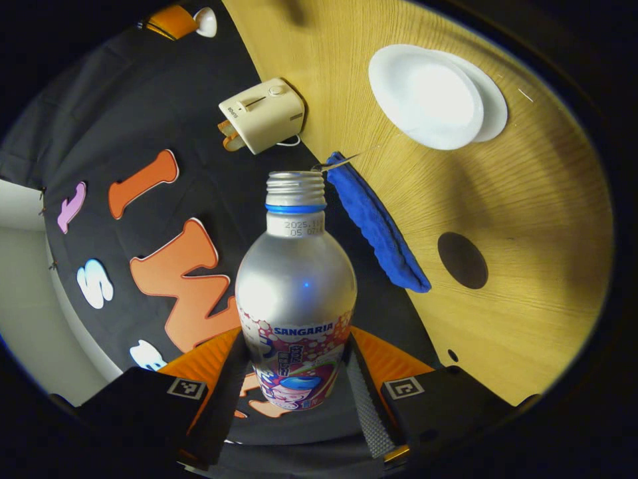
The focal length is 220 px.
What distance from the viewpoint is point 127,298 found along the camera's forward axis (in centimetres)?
46.9

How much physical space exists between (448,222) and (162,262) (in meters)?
0.675

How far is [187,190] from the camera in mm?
524

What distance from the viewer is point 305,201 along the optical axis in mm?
89

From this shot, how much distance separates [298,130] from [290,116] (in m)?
0.119

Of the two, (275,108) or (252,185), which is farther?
(252,185)

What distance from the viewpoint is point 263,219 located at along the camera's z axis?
54.3cm

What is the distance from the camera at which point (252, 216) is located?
541 mm

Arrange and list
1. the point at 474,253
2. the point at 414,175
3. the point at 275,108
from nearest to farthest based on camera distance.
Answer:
1. the point at 474,253
2. the point at 414,175
3. the point at 275,108

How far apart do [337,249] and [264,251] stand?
0.113ft

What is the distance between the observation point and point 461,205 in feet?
0.627

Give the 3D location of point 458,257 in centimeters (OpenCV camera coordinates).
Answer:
(19.2, 2.6, 24.3)

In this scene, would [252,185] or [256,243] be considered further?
[252,185]

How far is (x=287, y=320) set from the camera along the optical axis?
0.084 m

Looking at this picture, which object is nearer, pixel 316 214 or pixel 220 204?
pixel 316 214

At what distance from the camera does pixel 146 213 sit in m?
0.505

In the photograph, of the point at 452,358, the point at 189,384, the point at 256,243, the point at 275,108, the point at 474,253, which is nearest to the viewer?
the point at 189,384

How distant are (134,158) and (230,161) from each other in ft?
1.084

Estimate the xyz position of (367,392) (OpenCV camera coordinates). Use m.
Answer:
(0.024, 0.075, 0.069)

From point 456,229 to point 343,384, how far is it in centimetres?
57.2

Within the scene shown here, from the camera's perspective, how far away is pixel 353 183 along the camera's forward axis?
0.394m

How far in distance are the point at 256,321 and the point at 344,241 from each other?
0.479 metres

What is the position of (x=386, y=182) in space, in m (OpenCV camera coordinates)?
(0.112, -0.104, 0.324)
